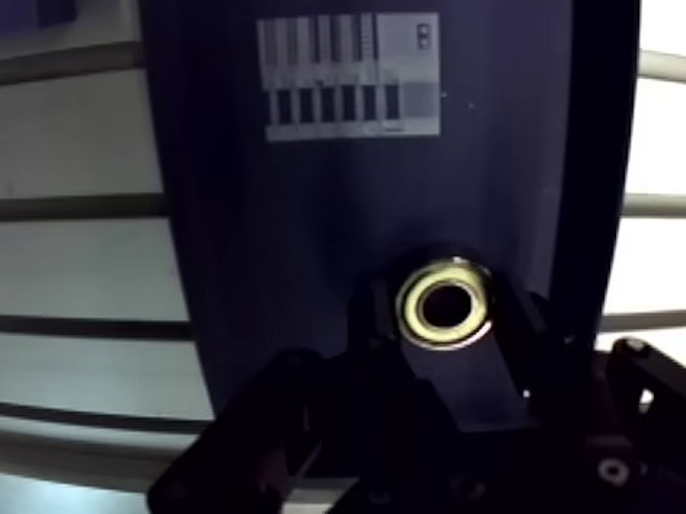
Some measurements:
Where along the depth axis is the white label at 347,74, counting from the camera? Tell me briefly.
The white label at 347,74 sits 15.1 centimeters from the camera.
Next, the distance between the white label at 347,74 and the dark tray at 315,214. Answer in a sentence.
Measured in 3D, the distance from the white label at 347,74 to the dark tray at 315,214 is 4.4 centimeters.
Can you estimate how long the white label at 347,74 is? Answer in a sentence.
The length of the white label at 347,74 is about 5.0 centimeters.
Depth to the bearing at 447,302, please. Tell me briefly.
The bearing at 447,302 sits 18.1 centimeters from the camera.
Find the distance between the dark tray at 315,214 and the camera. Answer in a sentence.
The dark tray at 315,214 lies at roughly 17.0 centimeters from the camera.
